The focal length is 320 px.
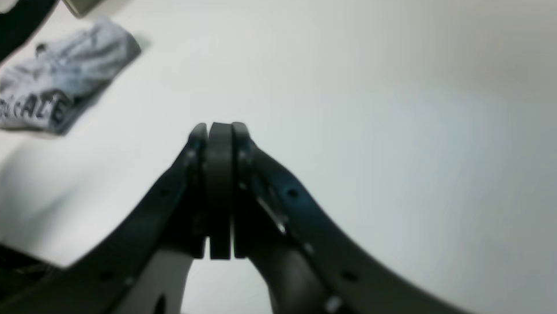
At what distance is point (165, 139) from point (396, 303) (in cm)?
28.3

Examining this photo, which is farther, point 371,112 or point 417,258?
point 371,112

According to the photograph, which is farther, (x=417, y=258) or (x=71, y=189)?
(x=71, y=189)

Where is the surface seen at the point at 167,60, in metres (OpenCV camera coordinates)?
(-0.137, -0.119, 0.381)

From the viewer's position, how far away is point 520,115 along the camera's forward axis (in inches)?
10.28

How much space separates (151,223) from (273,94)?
0.261 m

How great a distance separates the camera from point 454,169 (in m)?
0.238

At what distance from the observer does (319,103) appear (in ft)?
0.987

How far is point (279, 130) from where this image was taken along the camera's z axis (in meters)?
0.287

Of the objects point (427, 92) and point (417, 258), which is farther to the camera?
point (427, 92)

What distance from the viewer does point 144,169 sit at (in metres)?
0.283

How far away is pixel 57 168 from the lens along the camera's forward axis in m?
0.302

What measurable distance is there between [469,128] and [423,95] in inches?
1.86

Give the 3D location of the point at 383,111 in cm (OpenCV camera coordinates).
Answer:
(8.9, -3.9, 28.3)

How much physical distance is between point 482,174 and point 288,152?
0.453 ft

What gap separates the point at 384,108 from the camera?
28.5 centimetres

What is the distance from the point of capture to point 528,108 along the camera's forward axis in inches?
10.40

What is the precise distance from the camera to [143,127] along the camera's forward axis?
31.6 cm

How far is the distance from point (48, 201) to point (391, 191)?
30.4 cm

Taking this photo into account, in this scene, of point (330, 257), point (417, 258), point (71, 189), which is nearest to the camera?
point (330, 257)

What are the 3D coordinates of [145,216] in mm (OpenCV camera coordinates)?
(-31, 14, 70)

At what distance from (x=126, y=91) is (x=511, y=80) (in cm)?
38.0

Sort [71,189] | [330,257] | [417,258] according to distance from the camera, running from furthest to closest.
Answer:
[71,189]
[417,258]
[330,257]
